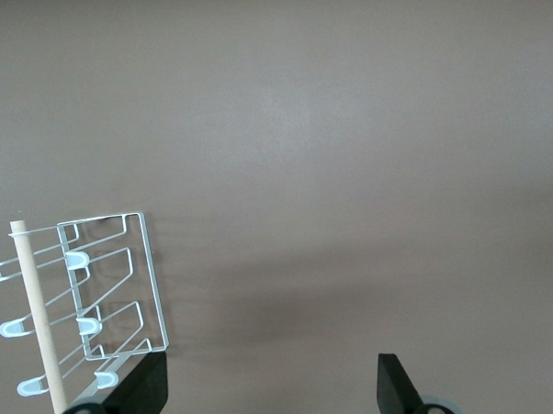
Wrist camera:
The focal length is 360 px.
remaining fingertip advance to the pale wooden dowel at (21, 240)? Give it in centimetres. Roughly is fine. 20 cm
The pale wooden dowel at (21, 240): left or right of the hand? left
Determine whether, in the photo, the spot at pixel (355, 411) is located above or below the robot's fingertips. below
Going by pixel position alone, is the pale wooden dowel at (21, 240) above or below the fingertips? above
